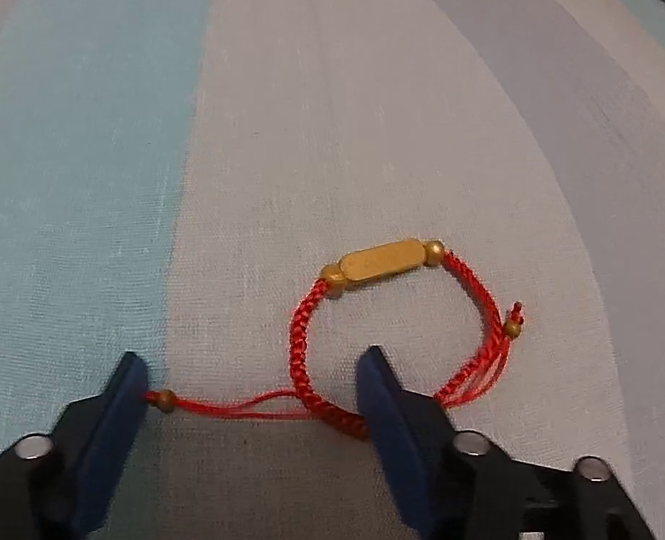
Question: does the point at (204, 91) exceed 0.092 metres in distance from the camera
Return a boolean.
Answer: True

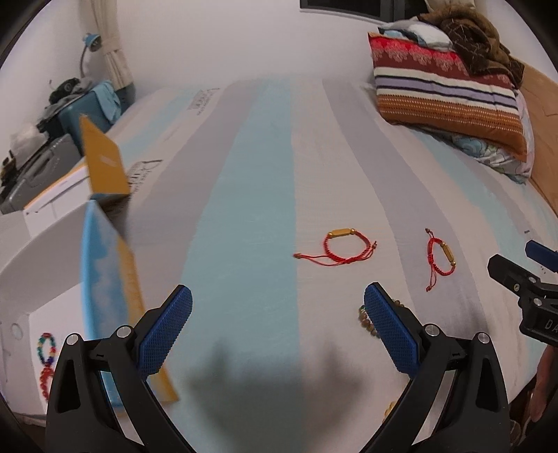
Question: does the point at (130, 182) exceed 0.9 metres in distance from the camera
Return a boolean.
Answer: False

